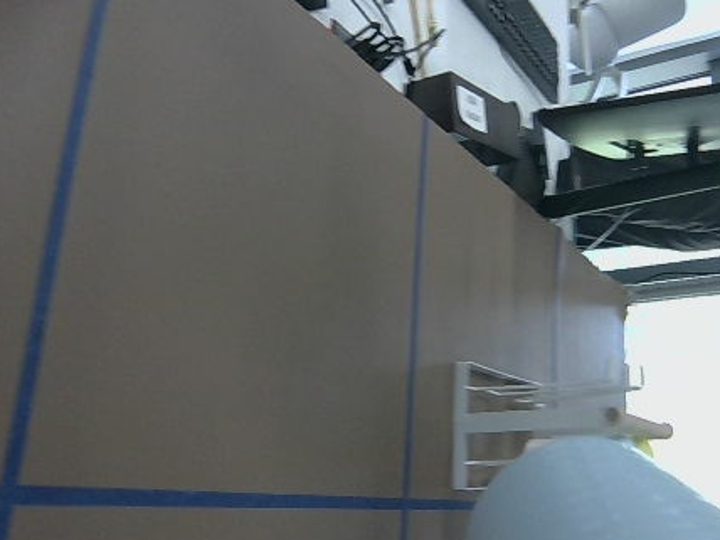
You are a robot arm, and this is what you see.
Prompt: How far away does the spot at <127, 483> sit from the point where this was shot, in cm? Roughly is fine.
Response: ~46 centimeters.

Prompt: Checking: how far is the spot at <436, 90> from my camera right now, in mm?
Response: ~993 millimeters.

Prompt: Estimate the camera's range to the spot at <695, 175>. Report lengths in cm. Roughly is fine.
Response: ~117 centimeters.

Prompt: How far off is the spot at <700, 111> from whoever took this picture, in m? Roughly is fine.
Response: ~1.01 meters.

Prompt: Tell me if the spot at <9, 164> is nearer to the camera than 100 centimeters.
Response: Yes.

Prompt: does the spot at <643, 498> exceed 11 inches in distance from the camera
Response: No.

